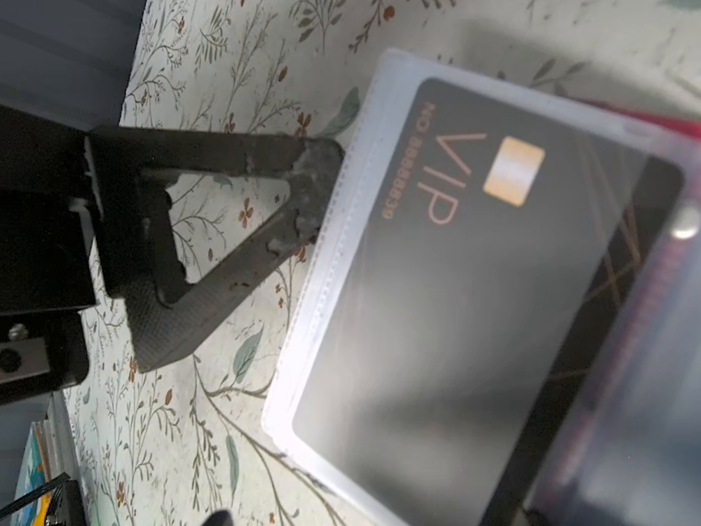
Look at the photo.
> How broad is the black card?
approximately 54 millimetres
